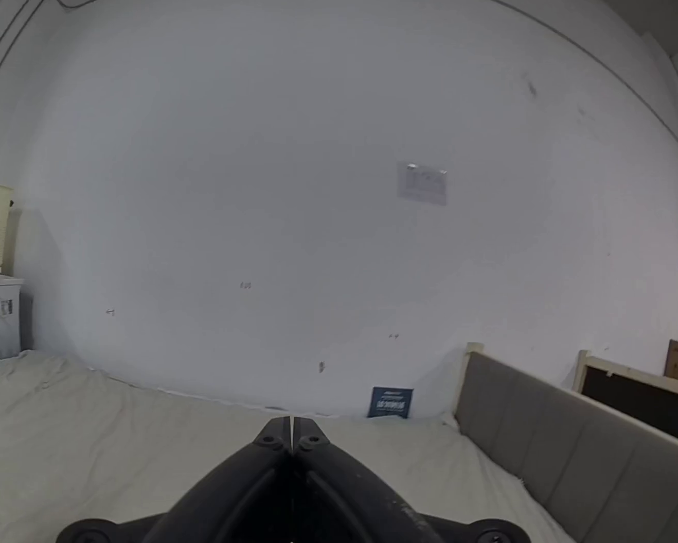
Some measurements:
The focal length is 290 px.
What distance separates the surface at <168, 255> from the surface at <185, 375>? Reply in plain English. Between the surface at <168, 255> and the surface at <185, 375>, the distance is 513 mm.
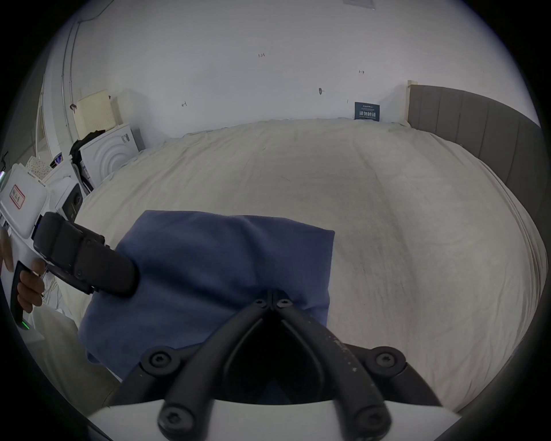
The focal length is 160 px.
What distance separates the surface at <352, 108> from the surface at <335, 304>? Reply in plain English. Between the surface at <352, 108> and the surface at <335, 304>, the distance is 1137 mm.
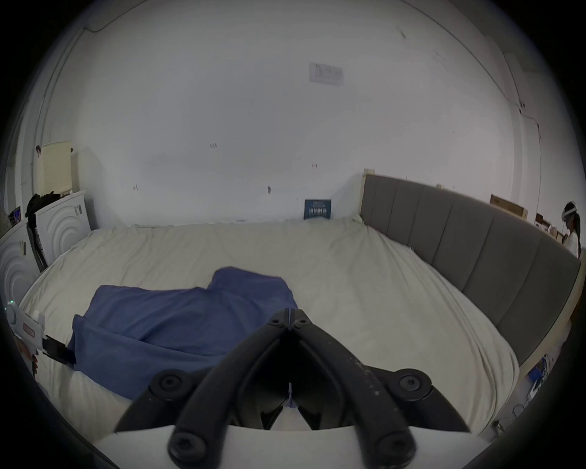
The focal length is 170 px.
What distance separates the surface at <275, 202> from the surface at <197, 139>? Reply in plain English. Between the surface at <275, 202> and the surface at <197, 139>, the distance is 633 mm.
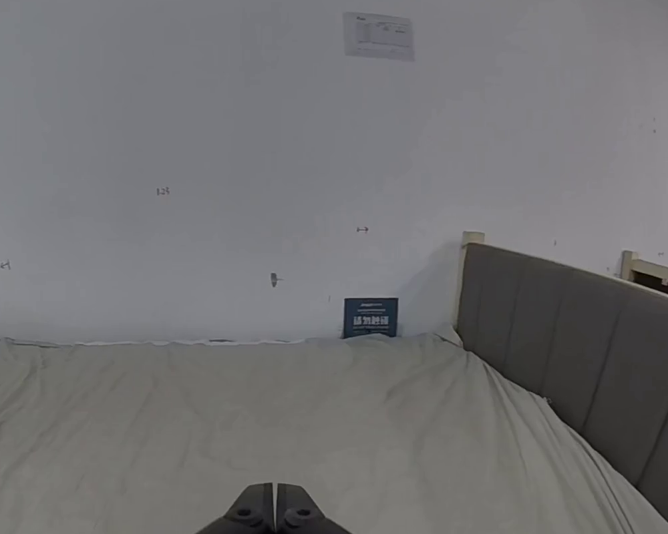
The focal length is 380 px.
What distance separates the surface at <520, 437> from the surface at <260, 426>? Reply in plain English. Between the surface at <520, 437> and the surface at <260, 426>, the distance is 464 mm.
